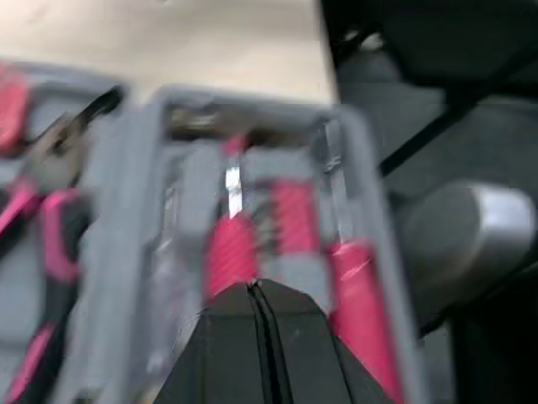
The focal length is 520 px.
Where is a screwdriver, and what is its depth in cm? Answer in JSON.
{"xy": [359, 317], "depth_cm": 19.3}
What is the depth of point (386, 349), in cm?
18.7
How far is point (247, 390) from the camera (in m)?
0.06
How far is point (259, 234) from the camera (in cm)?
21.5
